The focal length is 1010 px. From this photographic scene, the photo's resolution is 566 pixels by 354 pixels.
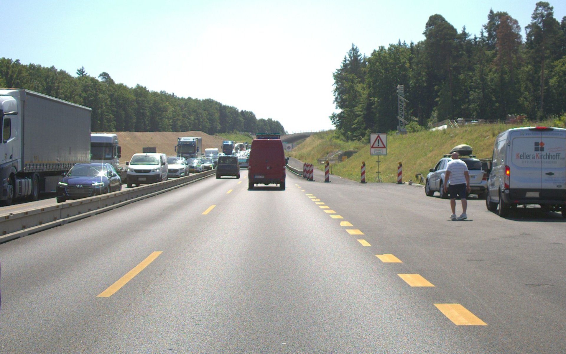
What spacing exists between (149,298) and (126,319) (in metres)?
1.55

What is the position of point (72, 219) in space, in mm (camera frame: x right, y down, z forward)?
(-4921, 1078, 23792)

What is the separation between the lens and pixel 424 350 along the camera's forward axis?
843 cm

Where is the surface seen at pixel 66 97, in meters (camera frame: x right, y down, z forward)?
(-8.66, -3.03, 40.75)

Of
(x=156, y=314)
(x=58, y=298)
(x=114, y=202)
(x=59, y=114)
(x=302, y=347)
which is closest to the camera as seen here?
(x=302, y=347)

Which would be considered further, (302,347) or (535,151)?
(535,151)

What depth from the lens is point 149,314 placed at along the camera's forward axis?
10.1 m

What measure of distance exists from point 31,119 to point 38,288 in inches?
944

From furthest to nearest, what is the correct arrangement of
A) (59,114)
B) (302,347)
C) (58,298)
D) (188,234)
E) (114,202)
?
(59,114), (114,202), (188,234), (58,298), (302,347)

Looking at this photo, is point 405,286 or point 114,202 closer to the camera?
point 405,286

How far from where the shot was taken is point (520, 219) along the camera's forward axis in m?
27.2

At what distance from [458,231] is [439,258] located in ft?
20.4

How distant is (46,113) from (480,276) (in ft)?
86.7

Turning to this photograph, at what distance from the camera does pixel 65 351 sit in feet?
26.8

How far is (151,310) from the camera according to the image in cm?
1056

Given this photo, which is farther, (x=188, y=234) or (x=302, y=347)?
(x=188, y=234)

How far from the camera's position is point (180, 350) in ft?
27.0

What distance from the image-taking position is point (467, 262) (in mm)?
15668

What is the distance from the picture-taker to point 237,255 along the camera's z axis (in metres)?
16.4

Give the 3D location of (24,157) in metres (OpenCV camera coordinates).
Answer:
(-8.69, -0.55, 34.20)

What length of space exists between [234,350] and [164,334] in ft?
3.12

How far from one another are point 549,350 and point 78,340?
3980 millimetres

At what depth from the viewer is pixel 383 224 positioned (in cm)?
2489
